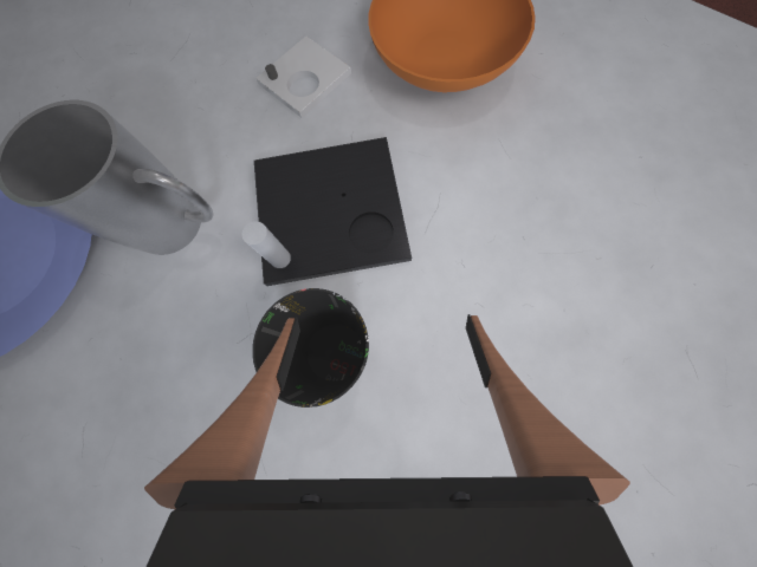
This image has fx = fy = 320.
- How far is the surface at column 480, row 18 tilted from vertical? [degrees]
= 57
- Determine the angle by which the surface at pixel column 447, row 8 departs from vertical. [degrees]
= 58
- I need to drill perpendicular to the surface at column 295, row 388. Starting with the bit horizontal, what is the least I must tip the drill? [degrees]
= 6
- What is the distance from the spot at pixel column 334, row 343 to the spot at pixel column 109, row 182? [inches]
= 8.1
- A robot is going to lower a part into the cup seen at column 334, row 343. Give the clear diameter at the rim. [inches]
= 2.8
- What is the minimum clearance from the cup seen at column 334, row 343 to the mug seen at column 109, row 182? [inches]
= 4.9
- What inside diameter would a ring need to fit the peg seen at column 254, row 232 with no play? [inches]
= 0.8
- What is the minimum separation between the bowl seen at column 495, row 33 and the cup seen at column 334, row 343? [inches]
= 9.4
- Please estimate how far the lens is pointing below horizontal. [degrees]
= 75
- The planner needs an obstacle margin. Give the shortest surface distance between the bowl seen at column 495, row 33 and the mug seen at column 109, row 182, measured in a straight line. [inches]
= 8.8
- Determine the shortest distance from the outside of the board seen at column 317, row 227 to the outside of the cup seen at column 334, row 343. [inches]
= 1.8
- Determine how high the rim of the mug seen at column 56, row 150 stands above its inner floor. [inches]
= 4.4
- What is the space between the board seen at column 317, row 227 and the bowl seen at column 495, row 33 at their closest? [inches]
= 2.3
